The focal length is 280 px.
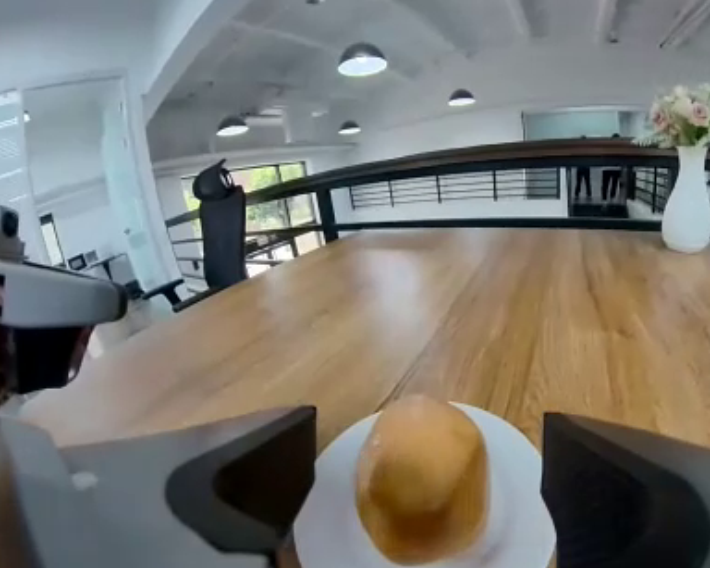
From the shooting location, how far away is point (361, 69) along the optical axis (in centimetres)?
252.7

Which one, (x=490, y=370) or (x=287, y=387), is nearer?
(x=490, y=370)

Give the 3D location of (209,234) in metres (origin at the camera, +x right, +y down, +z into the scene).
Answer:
(-0.792, -0.261, 1.490)

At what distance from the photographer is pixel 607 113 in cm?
310.2

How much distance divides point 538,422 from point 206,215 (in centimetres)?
168.8

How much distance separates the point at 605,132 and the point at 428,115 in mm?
3481

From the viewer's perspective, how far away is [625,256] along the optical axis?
0.357 meters

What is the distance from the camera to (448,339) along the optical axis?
0.967 ft

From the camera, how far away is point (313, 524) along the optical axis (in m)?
0.145

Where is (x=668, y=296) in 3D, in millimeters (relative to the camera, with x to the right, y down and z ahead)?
(409, 21, 225)

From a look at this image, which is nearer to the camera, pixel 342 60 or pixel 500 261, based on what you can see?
pixel 500 261

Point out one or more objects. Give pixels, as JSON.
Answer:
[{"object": "bun", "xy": [420, 476]}]

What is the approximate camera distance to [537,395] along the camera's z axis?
7.47 inches

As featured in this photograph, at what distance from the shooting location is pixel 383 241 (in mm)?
756

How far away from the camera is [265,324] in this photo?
1.425 ft

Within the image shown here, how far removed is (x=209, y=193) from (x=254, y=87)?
4750mm

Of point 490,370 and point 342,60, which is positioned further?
point 342,60

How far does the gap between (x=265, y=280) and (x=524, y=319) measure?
1.774 feet
